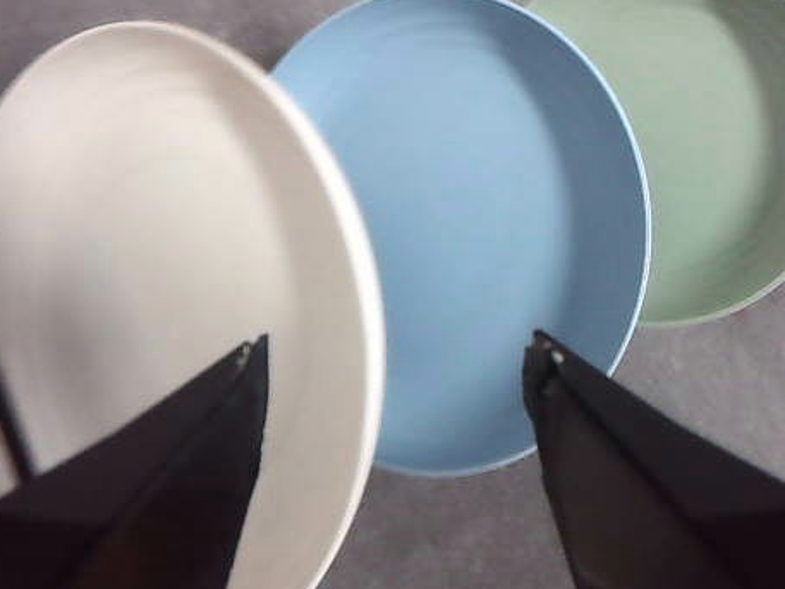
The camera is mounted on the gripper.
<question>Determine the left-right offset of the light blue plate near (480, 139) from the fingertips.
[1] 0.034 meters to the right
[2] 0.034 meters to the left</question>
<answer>[1] 0.034 meters to the right</answer>
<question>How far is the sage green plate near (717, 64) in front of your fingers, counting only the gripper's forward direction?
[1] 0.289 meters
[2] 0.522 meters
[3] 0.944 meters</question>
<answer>[1] 0.289 meters</answer>
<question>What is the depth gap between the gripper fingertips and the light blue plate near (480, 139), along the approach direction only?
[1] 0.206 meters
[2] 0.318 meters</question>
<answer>[1] 0.206 meters</answer>
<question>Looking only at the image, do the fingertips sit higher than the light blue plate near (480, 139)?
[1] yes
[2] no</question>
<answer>[2] no</answer>
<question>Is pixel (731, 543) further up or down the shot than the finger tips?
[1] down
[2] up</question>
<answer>[1] down</answer>
